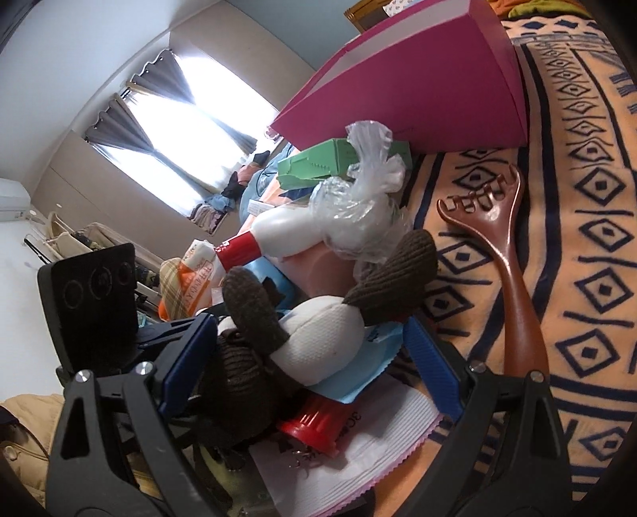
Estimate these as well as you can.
**Question:** Depth-wise, which is further back, the point at x=399, y=300 or the point at x=200, y=108?
**Answer:** the point at x=200, y=108

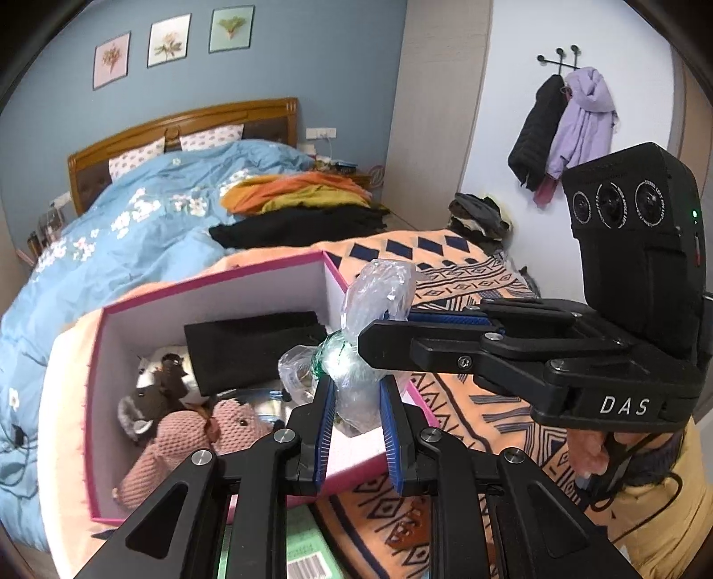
**Question:** Depth-wise, which is further back, the point at x=142, y=241 or the point at x=311, y=161?
**Answer:** the point at x=311, y=161

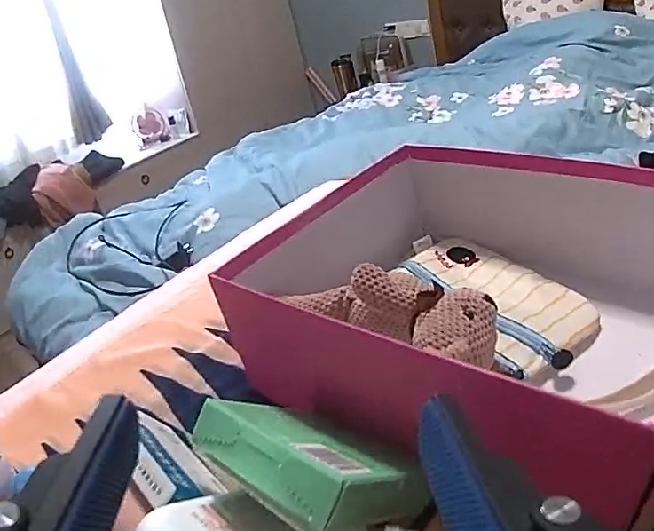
**Question:** Depth-wise, which is further back, the point at x=153, y=92 or the point at x=520, y=274?
**Answer:** the point at x=153, y=92

